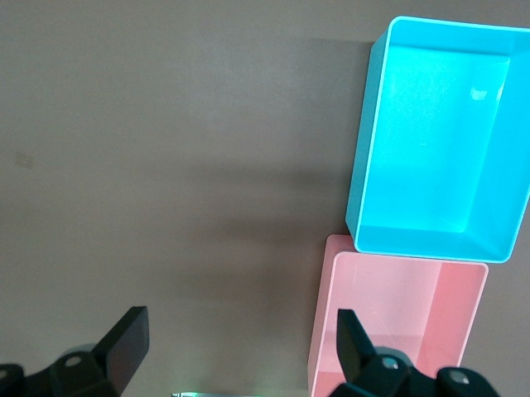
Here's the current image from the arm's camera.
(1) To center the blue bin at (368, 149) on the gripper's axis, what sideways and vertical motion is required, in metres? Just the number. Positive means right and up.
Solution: 0.156, 0.097
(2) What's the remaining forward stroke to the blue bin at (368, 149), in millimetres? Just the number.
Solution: 296
